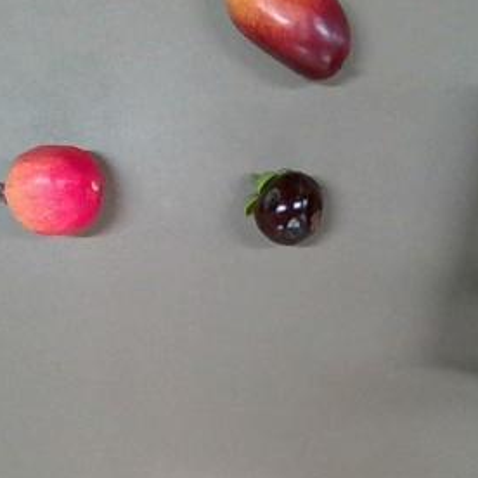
Looking at this photo, what's the depth of the dark round fruit located at (288, 206)?
[A] 54.2 centimetres
[B] 33.2 centimetres

[A] 54.2 centimetres

In this image, is the dark round fruit located at (288, 206) narrower than 3 centimetres?
[A] Yes
[B] No

[B] No

